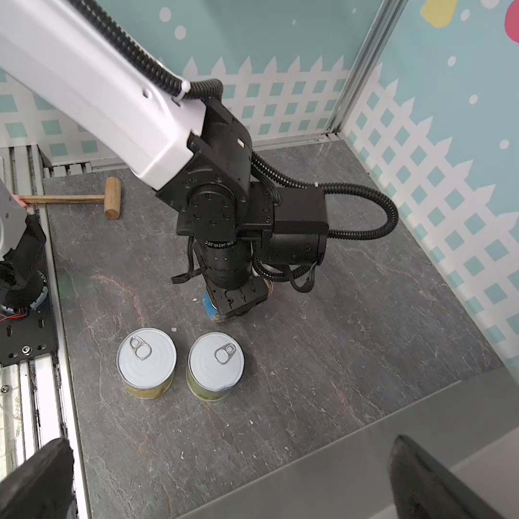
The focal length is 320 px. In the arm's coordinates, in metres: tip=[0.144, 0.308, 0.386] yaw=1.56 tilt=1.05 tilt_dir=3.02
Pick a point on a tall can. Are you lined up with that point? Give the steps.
Tall can: pixel (217, 357)
Where the gripper would land if it went straight down: (168, 491)
Gap right in the picture ≈ 0.047 m
Gap up in the picture ≈ 0.142 m
Picture right, in the arm's axes = (cos(yaw), sin(yaw)) = (cos(1.56), sin(1.56)) = (0.011, 1.000)
Picture up, in the arm's axes = (-sin(yaw), cos(yaw)) = (-1.000, 0.011)
Move = gap right × picture right + gap up × picture up = 0.047 × (0.011, 1.000) + 0.142 × (-1.000, 0.011) = (-0.141, 0.049) m
Goal = tip + move = (0.144, 0.308) + (-0.141, 0.049) = (0.003, 0.357) m
Distance to move = √((-0.141)² + 0.049²) = 0.149 m
Lined up (within 0.02 m)? 0.149 ≥ 0.02, so no
